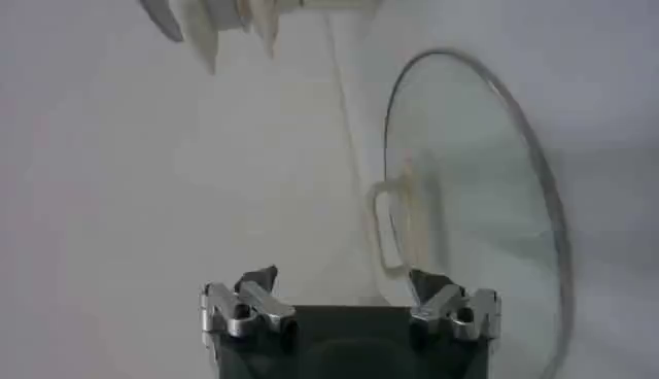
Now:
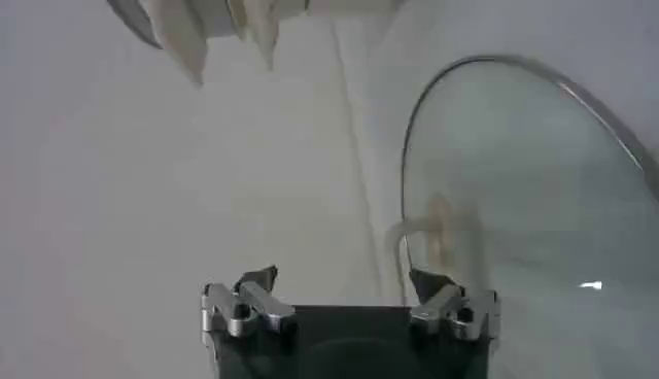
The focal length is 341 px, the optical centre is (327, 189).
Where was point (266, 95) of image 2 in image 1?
[265, 79]
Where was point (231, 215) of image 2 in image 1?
[236, 189]
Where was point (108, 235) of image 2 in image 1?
[127, 208]
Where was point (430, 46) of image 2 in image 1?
[404, 39]
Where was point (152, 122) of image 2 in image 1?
[163, 105]
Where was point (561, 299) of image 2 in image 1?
[493, 232]
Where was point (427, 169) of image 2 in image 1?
[405, 142]
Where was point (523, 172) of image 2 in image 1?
[467, 139]
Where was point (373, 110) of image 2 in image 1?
[361, 92]
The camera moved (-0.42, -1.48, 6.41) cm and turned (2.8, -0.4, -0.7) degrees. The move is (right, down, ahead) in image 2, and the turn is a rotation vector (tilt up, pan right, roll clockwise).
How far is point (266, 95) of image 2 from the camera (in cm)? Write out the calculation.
Same point in image 1: (265, 79)
Lens distortion: small
With the camera's turn undone = (265, 79) rotated by (-2.8, 0.4, 0.7) degrees = (270, 97)
Shift in x = 270 − 266 = 4 px, too small to triangulate
Depth by eye ≈ 56.2 cm
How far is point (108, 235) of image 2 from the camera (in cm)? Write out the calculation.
Same point in image 1: (127, 208)
Lens distortion: small
With the camera's turn undone = (127, 208) rotated by (-2.8, 0.4, 0.7) degrees = (129, 222)
Shift in x = 129 − 108 = 21 px
Pixels from centre = 129 − 327 = -198 px
Depth = (focal length × move right − pixels from centre × move ahead) / shift = (341 × (-0.42) − (-198) × 6.41) / 21 = (-143.22 − (-1269.18)) / 21 = 1125.96 / 21 = 53.6 cm
